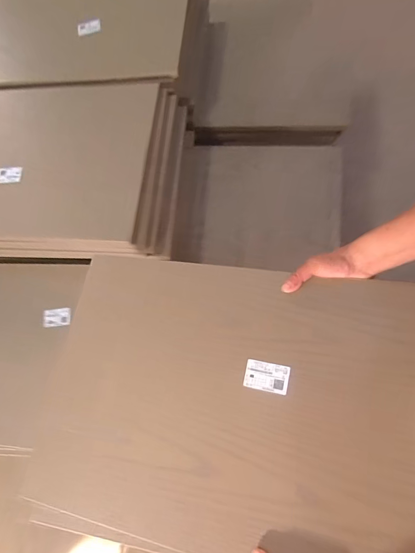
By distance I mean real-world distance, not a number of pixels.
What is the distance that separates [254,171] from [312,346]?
23.86 inches

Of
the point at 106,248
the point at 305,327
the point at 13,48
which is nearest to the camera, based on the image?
the point at 305,327

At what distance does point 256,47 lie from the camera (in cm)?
147.7

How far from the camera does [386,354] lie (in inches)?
19.00

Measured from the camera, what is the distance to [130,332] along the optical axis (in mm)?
565

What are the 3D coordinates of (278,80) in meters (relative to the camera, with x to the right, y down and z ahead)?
(0.274, -0.769, 1.554)

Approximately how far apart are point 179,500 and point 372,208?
4.984ft

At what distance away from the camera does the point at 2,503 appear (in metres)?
0.762

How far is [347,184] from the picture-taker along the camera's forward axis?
162.4 cm

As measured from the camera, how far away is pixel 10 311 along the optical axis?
2.504 feet

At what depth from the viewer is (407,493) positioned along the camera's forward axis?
418 mm

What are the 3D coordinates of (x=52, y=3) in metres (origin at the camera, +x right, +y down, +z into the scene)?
(-0.380, -0.648, 0.911)

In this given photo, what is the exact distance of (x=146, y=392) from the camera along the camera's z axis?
0.514m

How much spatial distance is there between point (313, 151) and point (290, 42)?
74.6cm

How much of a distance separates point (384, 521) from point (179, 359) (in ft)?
1.069

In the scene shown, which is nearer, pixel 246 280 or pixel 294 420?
pixel 294 420

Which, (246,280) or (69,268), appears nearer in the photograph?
(246,280)

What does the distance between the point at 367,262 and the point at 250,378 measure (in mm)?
233

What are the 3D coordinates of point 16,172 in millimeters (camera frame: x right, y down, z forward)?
(-436, -229, 804)

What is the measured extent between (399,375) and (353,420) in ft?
0.275

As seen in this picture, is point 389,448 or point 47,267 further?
point 47,267

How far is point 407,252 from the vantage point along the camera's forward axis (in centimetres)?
50.1

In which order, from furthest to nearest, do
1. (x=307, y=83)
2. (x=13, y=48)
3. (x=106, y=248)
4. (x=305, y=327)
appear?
1. (x=307, y=83)
2. (x=13, y=48)
3. (x=106, y=248)
4. (x=305, y=327)
